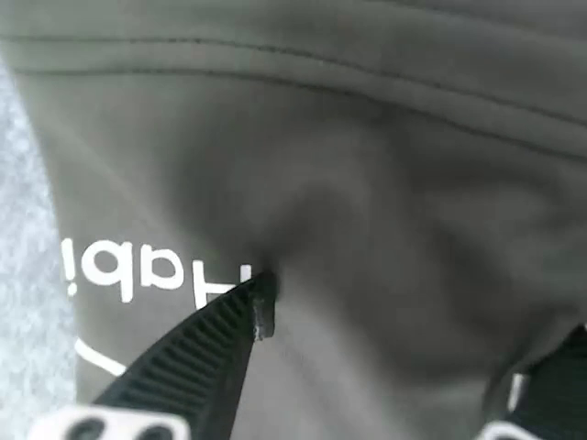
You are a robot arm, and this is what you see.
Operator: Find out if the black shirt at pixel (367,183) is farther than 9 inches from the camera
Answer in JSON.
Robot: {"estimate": false}
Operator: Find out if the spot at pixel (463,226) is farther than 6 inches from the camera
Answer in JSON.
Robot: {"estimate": false}
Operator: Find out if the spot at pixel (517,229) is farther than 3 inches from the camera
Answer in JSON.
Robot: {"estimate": true}
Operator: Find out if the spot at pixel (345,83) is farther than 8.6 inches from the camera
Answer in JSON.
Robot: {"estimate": false}
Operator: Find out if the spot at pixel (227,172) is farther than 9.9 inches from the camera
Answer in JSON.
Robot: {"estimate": false}
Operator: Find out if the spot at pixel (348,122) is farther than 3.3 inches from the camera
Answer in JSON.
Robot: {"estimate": true}
